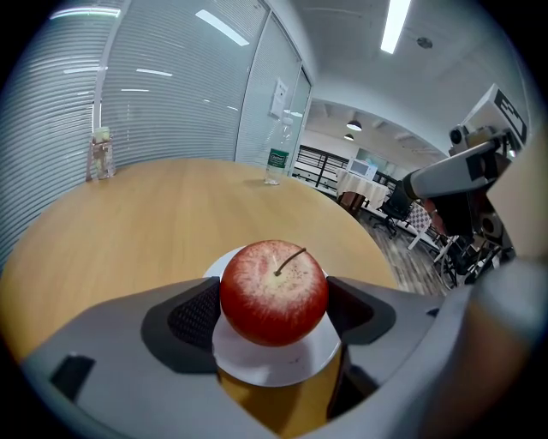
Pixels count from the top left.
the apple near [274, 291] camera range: 74 millimeters
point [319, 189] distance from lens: 3067 millimeters
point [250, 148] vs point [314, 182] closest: point [250, 148]
